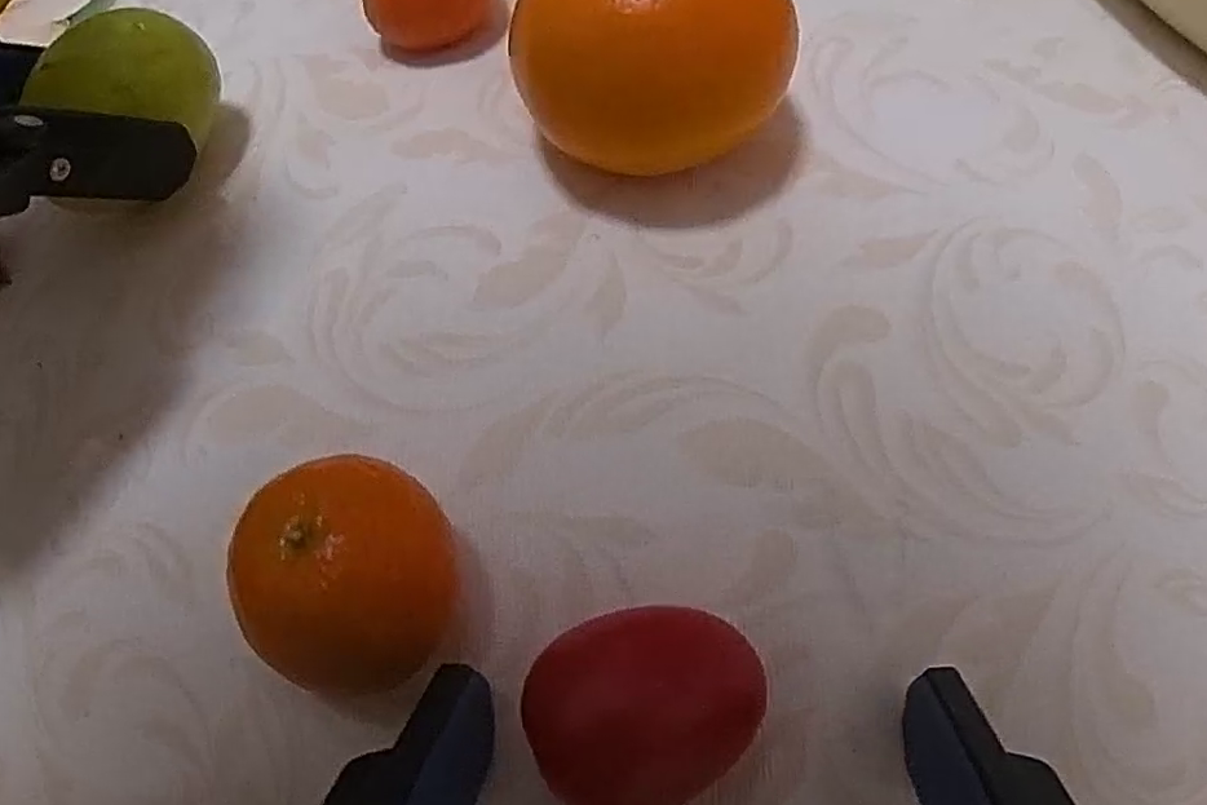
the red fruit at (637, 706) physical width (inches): 1.3
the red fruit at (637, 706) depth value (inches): 3.9
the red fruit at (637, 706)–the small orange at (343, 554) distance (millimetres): 45
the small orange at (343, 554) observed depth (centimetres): 10.1
